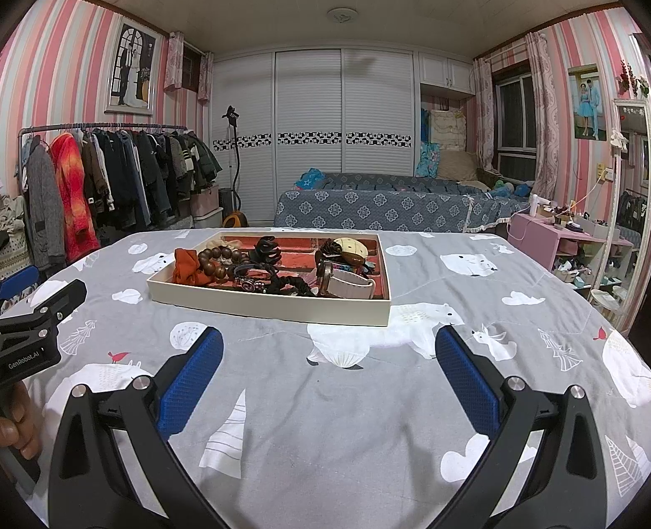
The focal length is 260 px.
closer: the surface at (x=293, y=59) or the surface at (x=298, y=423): the surface at (x=298, y=423)
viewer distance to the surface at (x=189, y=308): 31 cm
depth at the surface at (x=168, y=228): 205 cm
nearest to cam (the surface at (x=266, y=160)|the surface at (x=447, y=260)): the surface at (x=447, y=260)
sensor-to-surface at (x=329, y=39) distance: 247 cm
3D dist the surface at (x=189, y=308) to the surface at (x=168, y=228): 219 cm
